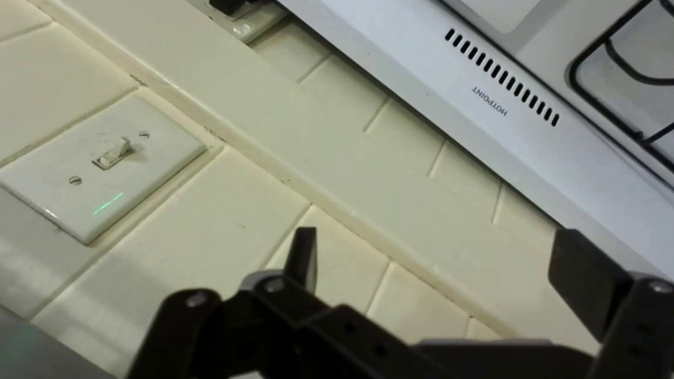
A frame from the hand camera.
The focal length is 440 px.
[request] Tell me which of the spot at (x=36, y=142) and the spot at (x=56, y=269) sits nearer to the lens.
[reply] the spot at (x=56, y=269)
[request] Between the spot at (x=656, y=201) and the spot at (x=121, y=152), which is further from where the shot was taken?
[reply] the spot at (x=656, y=201)
[request] From the camera, how far is the spot at (x=534, y=260)? (Unit: metres)
[reply] 0.411 m
[request] dist the spot at (x=36, y=142) to the spot at (x=87, y=238)? (Unit: metres)
[reply] 0.079 m
